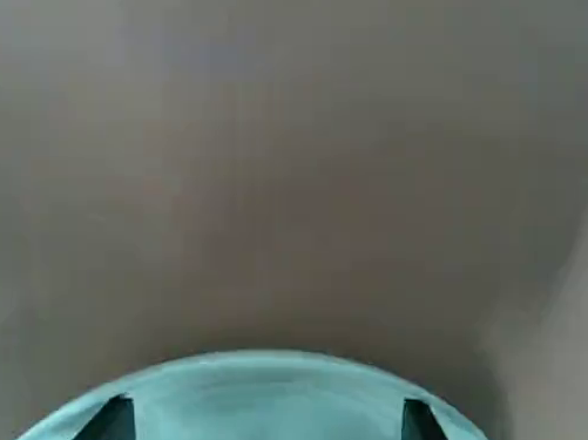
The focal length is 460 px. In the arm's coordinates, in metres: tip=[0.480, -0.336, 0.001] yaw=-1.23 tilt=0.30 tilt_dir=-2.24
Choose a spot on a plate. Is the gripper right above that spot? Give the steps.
Plate: pixel (270, 420)
Spot straight below the gripper: (271, 405)
Offset right in the picture ≈ -0.001 m
Offset up in the picture ≈ -0.005 m
Picture right, in the arm's axes = (cos(yaw), sin(yaw)) = (cos(-1.23), sin(-1.23)) = (0.334, -0.942)
Picture up, in the arm's axes = (-sin(yaw), cos(yaw)) = (0.942, 0.334)
Move = offset right * picture right + offset up * picture up = -0.001 * (0.334, -0.942) + (-0.005) * (0.942, 0.334) = (-0.005, -0.001) m
Target = tip + move = (0.480, -0.336) + (-0.005, -0.001) = (0.475, -0.337) m
Distance to move = sqrt((-0.005)^2 + (-0.001)^2) = 0.005 m
Lined up (within 0.02 m)? 0.005 < 0.02, so yes
